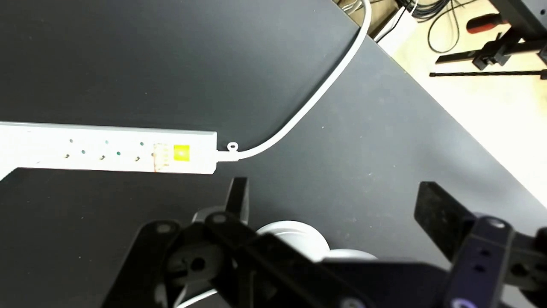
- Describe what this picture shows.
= A black gripper hovers over a dark tabletop where a white power strip lies with its cord curving off past the table's edge.
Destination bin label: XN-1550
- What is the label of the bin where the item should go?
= XN-1550
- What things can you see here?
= A white strip with a yellow label, a white cable, round white objects, a dark tabletop, black gripper jaws, and some cables and black equipment beyond the table.
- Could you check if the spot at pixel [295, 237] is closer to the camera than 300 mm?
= no
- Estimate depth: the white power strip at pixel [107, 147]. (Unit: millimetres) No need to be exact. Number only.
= 390
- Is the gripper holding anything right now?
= No, nothing between its jaws
